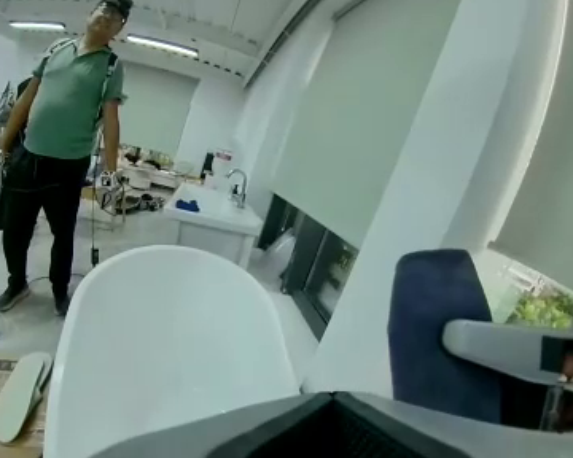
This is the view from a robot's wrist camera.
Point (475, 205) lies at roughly 371 millimetres from the camera.
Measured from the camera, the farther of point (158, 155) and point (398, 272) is point (158, 155).
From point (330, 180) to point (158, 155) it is 5073 millimetres.
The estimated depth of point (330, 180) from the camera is 1131 millimetres.
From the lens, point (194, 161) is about 5092 millimetres away.
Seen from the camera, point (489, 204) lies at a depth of 382 millimetres.
